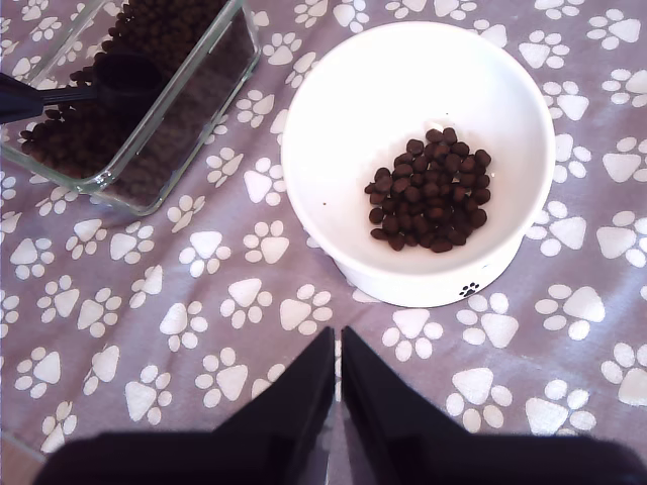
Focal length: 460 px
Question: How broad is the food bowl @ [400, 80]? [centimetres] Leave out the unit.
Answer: 12.9

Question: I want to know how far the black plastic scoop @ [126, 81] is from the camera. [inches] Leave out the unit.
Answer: 13.0

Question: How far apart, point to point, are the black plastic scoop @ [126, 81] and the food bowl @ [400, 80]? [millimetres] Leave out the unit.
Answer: 203

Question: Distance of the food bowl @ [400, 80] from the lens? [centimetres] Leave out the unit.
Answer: 24.7

